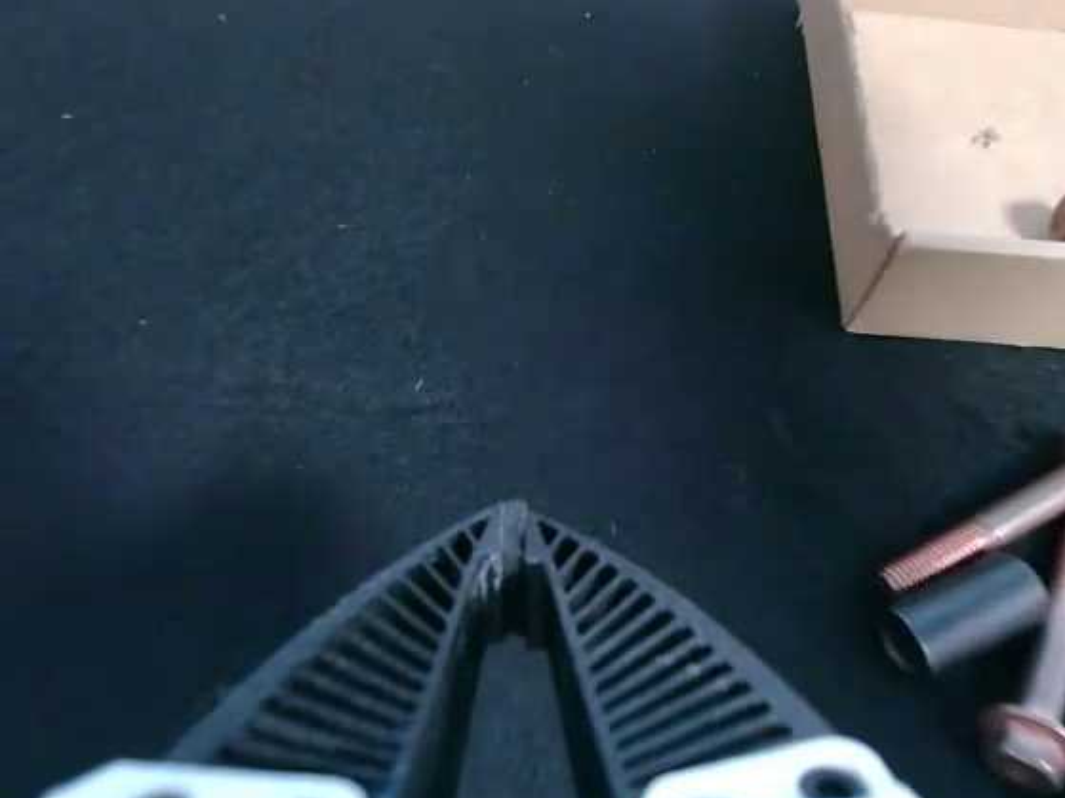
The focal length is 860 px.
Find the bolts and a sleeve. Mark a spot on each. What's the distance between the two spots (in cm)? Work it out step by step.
Bolts: pixel (1018, 511), depth ≈ 20.0 cm
Sleeve: pixel (964, 614), depth ≈ 18.2 cm
Offset across the image ≈ 2.8 cm
Depth offset = 20.0 - 18.2 = 1.8 cm
Straight-line distance = √(offset across the image² + depth offset²) = √(2.8² + 1.8²) = 3.3 cm
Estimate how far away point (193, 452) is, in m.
0.203
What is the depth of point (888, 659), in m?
0.189
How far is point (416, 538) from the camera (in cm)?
19.5
